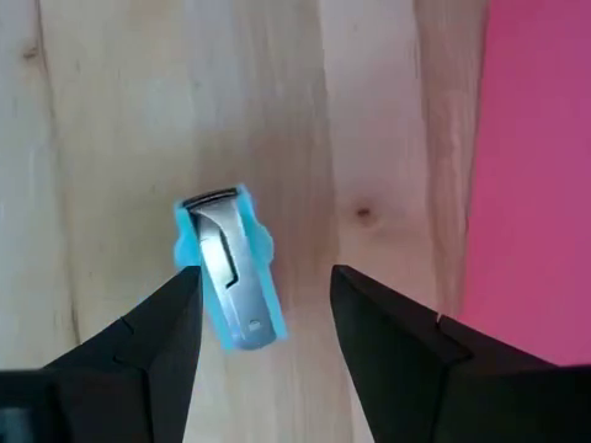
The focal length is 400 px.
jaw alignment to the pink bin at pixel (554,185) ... Right: 99 millimetres; up: 19 millimetres
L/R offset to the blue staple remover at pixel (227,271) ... Left: 14 millimetres
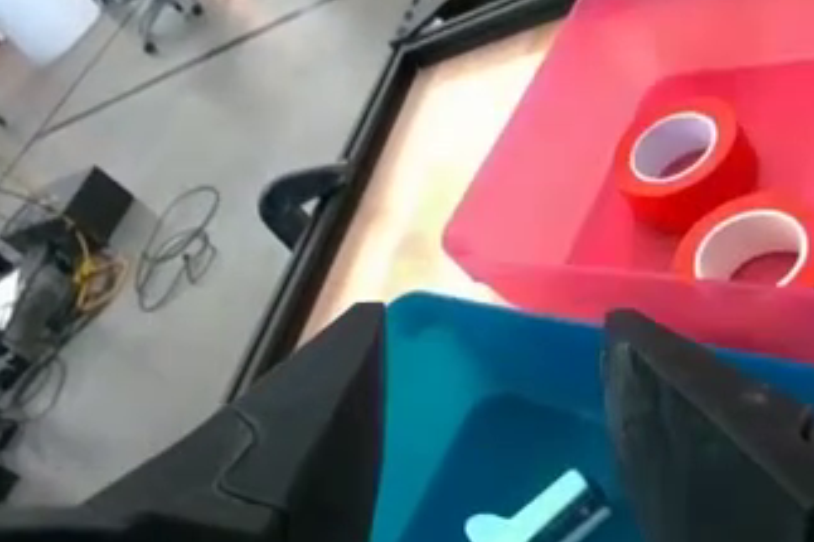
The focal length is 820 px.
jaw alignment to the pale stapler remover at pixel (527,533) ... Right: 28 millimetres; down: 155 millimetres
